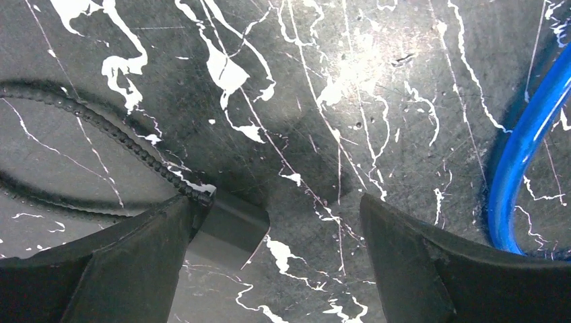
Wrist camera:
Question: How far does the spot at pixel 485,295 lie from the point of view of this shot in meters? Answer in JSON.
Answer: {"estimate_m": 0.059}

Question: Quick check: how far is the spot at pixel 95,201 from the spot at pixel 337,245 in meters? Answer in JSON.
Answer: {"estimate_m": 0.135}

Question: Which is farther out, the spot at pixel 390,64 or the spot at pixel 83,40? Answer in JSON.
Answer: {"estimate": "spot at pixel 390,64"}

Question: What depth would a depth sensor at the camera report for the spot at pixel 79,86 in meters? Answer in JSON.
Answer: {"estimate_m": 0.119}

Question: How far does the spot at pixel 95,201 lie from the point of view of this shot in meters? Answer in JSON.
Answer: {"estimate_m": 0.143}

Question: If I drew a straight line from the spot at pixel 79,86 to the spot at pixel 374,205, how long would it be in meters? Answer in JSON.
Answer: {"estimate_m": 0.134}

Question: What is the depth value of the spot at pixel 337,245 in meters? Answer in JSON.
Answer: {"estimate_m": 0.179}

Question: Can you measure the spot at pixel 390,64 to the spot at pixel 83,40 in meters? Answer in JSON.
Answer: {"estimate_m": 0.129}

